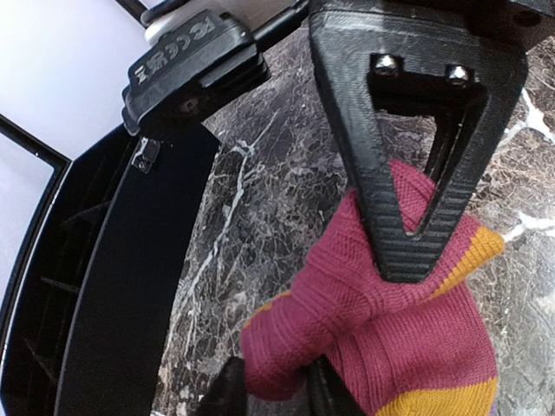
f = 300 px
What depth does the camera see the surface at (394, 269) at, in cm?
8.1 cm
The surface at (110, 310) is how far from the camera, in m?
0.171 m
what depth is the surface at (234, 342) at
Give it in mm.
171 mm
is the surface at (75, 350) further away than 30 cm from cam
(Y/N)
N
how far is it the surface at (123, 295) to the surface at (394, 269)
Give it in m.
0.175 m
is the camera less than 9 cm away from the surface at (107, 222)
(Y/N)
N
